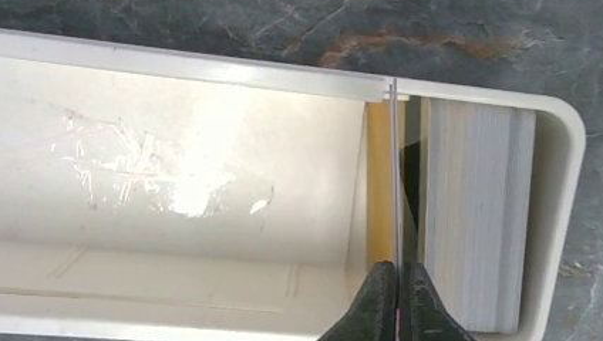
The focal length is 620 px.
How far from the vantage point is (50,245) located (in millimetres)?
267

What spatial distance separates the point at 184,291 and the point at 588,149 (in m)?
0.18

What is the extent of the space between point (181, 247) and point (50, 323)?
2.50 inches

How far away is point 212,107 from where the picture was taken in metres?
0.25

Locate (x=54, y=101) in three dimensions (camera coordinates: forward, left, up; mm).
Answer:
(254, 92, 26)

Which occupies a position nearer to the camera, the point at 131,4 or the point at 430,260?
the point at 430,260

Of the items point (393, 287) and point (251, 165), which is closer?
point (393, 287)

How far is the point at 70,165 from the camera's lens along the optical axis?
0.26m

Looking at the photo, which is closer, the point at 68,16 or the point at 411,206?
the point at 411,206

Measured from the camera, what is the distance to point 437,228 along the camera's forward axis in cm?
20.6

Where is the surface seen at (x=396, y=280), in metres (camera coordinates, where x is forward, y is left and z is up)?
(0.126, -0.020, -0.023)

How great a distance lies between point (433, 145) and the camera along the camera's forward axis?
20.0cm

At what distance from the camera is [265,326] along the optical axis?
21.7 cm

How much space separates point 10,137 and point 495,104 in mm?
184

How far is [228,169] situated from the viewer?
258mm

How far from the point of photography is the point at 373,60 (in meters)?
0.25

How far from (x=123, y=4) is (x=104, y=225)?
8.7cm

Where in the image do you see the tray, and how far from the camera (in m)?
(77, 223), 0.265 m
